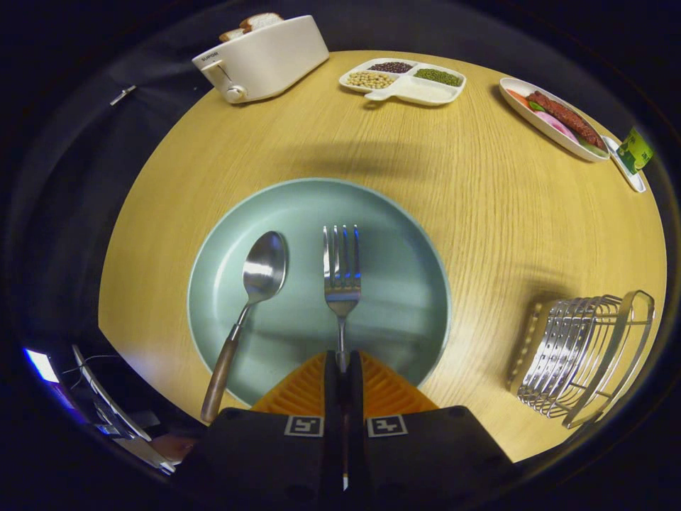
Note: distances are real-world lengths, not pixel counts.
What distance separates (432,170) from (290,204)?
0.406 feet

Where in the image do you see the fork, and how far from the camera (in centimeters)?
(342, 273), 15.6 centimeters

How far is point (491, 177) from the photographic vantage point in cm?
16.5

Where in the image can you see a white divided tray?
(404, 92)

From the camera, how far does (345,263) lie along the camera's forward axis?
158mm

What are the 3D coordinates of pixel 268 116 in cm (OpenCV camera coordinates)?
(-9.7, -21.4, 24.6)

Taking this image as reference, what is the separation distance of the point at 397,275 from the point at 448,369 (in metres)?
0.088

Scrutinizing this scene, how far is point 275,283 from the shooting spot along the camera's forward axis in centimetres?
16.9

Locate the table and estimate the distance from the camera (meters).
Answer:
(496, 213), 0.156 meters

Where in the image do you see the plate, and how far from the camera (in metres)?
[397,213], 0.151 metres

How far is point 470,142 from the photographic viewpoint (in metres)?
0.179

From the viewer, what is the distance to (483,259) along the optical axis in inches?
5.87

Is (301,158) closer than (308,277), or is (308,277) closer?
(308,277)

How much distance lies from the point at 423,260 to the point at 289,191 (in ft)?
0.372

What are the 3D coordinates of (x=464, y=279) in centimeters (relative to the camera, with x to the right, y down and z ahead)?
(8.9, 1.9, 14.9)

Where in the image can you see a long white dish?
[553, 117]

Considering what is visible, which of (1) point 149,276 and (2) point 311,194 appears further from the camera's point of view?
(1) point 149,276

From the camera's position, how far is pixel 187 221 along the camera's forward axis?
220 millimetres

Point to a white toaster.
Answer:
[266, 60]

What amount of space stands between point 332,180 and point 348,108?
151 mm

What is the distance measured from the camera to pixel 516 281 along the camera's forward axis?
13.9cm

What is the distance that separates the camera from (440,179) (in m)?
0.173
